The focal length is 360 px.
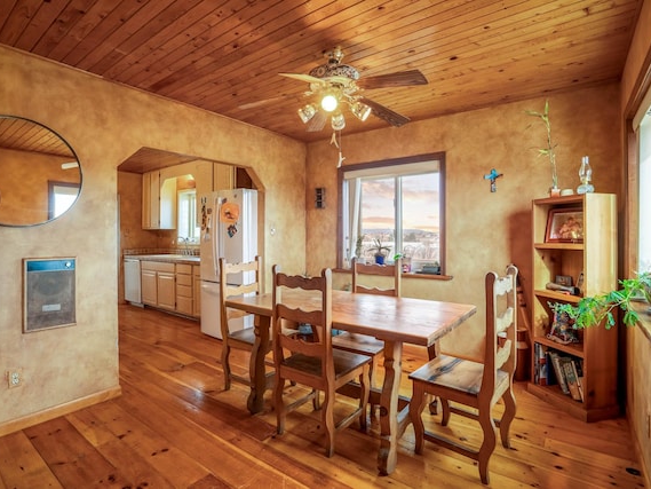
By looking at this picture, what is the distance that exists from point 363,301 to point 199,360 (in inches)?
78.3

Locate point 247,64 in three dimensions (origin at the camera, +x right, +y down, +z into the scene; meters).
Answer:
(-0.54, -1.26, 2.53)

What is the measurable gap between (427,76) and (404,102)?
1.71 feet

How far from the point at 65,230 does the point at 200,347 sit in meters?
1.92

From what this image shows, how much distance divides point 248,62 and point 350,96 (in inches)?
33.1

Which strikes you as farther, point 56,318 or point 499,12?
point 56,318

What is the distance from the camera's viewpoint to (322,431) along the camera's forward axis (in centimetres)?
228

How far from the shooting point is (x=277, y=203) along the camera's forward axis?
168 inches

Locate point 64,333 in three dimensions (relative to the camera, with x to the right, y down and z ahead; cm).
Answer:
(-184, 63, 257)

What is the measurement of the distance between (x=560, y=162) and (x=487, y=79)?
3.14ft

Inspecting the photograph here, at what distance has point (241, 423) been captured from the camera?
2.39 meters

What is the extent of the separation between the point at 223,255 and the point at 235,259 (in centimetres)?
22

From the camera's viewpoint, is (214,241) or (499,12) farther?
(214,241)

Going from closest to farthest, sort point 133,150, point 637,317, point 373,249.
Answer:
1. point 637,317
2. point 133,150
3. point 373,249

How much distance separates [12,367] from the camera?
2346mm

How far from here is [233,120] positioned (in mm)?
3705

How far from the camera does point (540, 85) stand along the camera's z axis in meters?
2.79

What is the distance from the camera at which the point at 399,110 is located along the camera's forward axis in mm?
3392

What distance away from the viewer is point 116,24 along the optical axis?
2061mm

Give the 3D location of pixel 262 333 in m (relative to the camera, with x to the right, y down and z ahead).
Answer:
(-0.45, 0.64, 2.58)

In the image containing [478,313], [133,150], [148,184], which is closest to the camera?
[133,150]

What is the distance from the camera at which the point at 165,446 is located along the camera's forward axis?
7.01 ft
